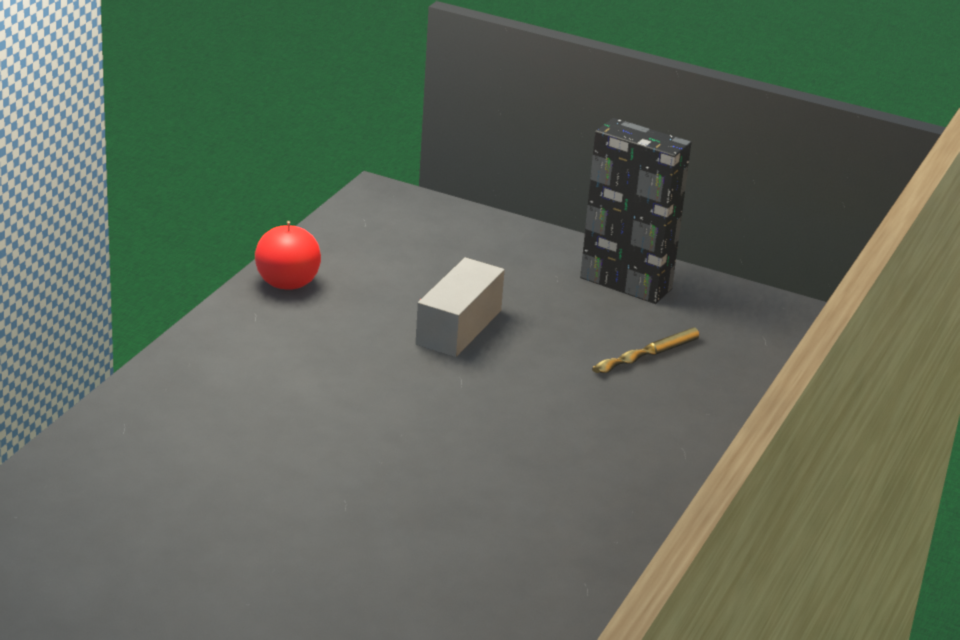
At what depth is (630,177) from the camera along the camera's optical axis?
6.513 ft

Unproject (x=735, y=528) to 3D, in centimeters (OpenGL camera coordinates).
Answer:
(15.0, -12.3, -119.4)

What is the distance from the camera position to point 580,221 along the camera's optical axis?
7.709 feet

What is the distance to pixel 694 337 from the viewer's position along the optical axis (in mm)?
1973

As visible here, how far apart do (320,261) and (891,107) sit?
2.951m

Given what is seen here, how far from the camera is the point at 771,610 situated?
4.533ft

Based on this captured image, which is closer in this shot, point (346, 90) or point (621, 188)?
point (621, 188)

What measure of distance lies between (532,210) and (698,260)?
20.8cm

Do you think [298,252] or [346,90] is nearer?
[298,252]

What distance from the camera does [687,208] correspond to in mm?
2279

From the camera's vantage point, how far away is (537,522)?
5.619ft

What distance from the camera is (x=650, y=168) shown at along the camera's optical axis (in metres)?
1.969

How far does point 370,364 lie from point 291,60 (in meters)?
2.902

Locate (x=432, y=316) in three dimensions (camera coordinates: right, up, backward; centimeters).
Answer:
(-4.5, 0.3, -191.7)

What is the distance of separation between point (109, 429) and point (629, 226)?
0.558 meters

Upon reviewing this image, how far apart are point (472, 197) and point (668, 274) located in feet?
1.394

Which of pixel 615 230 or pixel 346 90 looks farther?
pixel 346 90

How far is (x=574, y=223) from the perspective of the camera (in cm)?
235.5

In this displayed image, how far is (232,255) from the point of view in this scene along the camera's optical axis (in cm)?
392.3

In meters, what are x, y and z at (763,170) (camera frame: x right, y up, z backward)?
(0.310, 0.163, -2.215)

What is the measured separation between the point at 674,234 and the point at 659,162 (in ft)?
0.296
